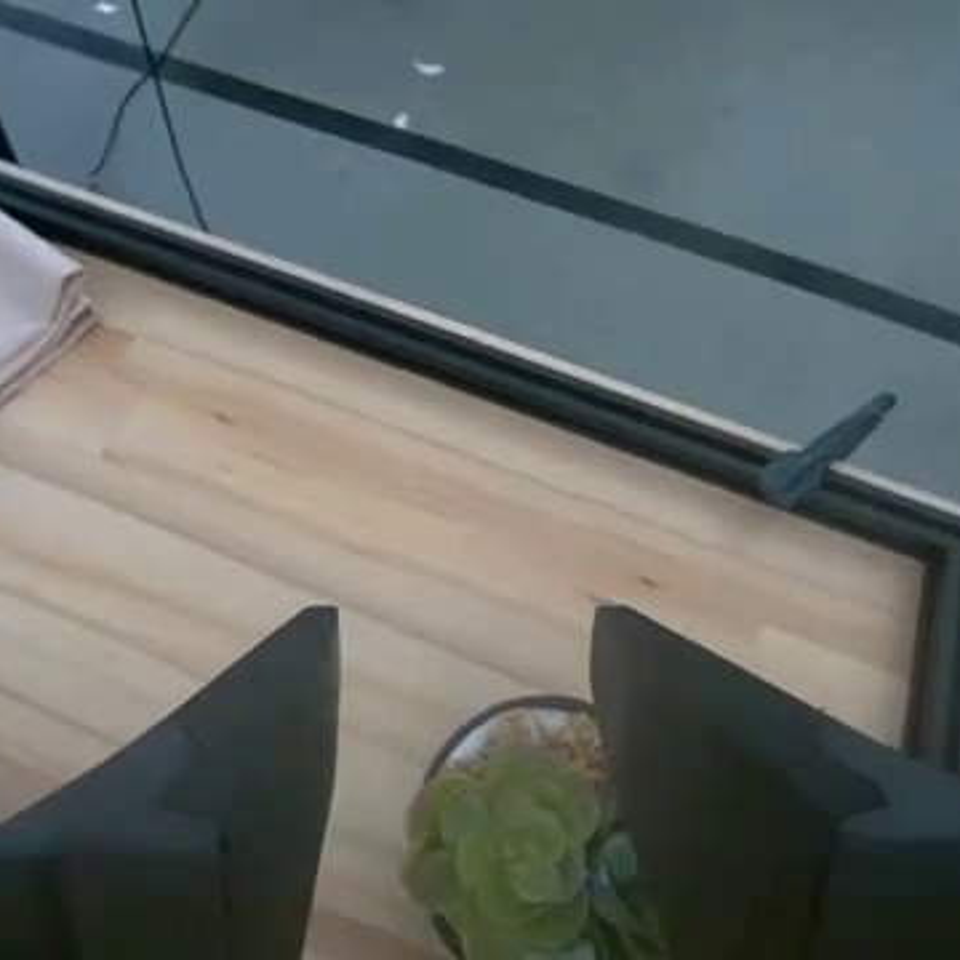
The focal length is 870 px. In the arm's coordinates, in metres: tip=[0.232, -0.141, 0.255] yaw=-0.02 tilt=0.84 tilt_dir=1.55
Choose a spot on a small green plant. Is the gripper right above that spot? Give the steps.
Small green plant: at (505, 822)
Going straight down, the gripper lands at: (423, 817)
Error right in the picture ≈ 0.026 m
Error up in the picture ≈ -0.002 m
Picture right, in the arm's axes = (cos(yaw), sin(yaw)) = (cos(-0.02), sin(-0.02)) = (1.000, -0.020)
Picture up, in the arm's axes = (-sin(yaw), cos(yaw)) = (0.020, 1.000)
Move = error right · picture right + error up · picture up = 0.026 · (1.000, -0.020) + (-0.002) · (0.020, 1.000) = (0.026, -0.003) m
Goal = tip + move = (0.232, -0.141) + (0.026, -0.003) = (0.258, -0.144) m
Length of the move = √(0.026² + (-0.003)²) = 0.026 m
Lined up (within 0.02 m)? 0.026 ≥ 0.02, so no
